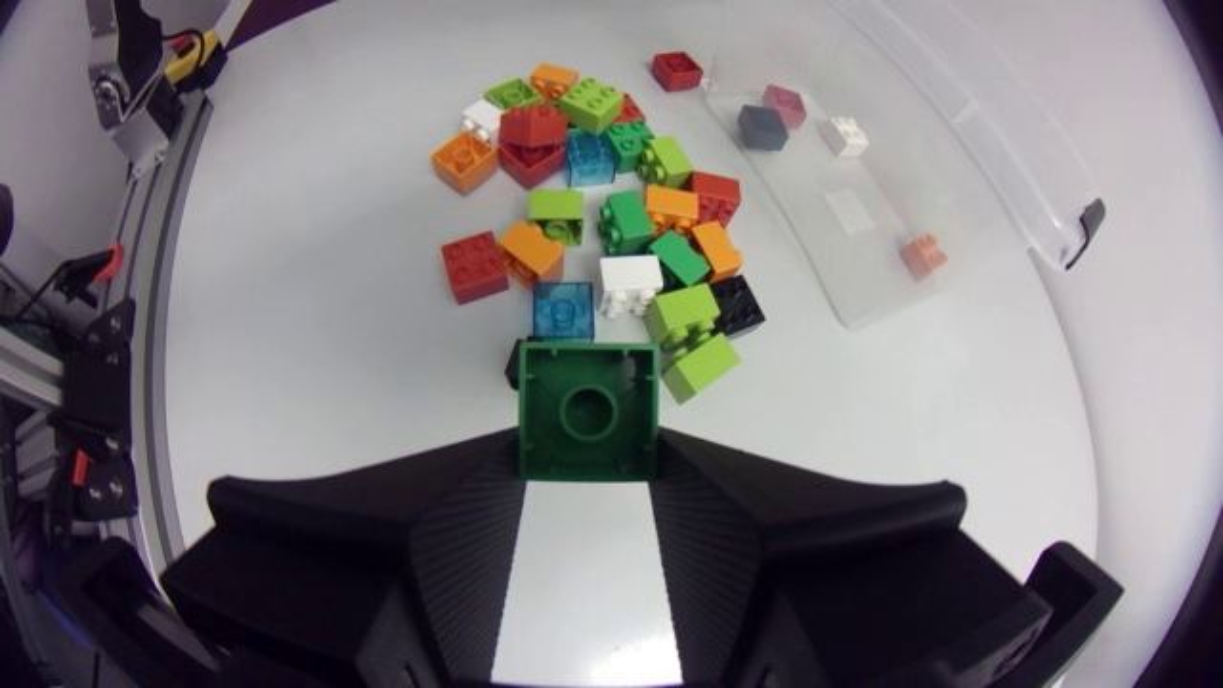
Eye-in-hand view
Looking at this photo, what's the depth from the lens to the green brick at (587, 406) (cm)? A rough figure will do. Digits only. 10
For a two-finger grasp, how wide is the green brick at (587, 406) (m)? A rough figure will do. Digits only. 0.03
